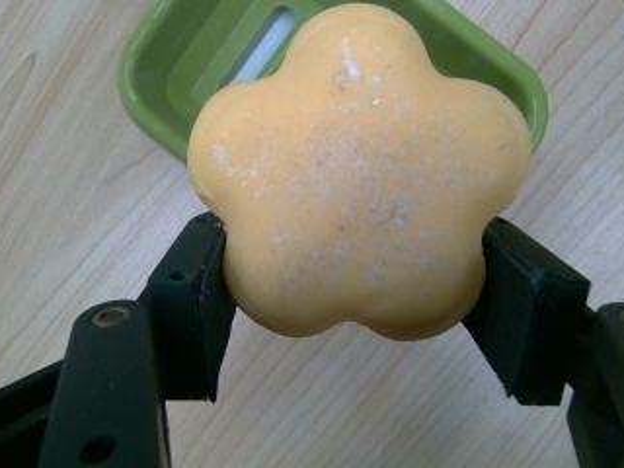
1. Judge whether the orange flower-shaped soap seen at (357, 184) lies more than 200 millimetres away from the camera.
nope
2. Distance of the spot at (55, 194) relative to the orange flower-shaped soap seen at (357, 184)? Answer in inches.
6.4 inches
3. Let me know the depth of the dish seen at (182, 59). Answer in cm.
15.4 centimetres
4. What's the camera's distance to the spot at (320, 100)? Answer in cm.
7.6 centimetres
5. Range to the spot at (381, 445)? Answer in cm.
18.3 centimetres
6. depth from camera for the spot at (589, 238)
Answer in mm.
171 millimetres
